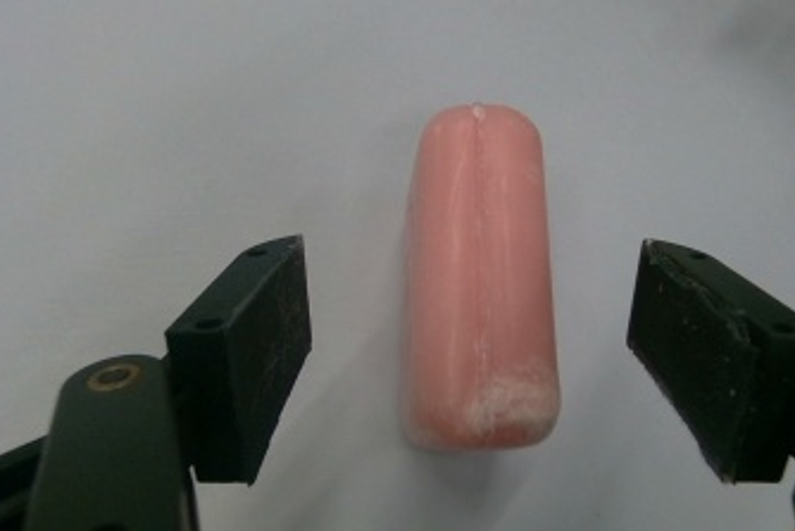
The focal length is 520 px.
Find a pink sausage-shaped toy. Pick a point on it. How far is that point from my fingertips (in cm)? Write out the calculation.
Where the fingertips would meet: pixel (461, 263), depth: about 10.8 cm
Pink sausage-shaped toy: pixel (481, 389), depth: about 9.9 cm
Ahead = object depth - fingertip depth = 9.9 - 10.8 = -0.9 cm
Right of the fingertips: about 0.4 cm
Down from the fingertips: about 2.4 cm
Straight-line distance = sqrt(ahead^2 + right^2 + down^2) = sqrt((-0.9)^2 + 0.4^2 + 2.4^2) = 2.6 cm
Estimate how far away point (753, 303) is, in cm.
8.0
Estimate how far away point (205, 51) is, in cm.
17.5
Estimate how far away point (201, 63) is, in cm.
17.4
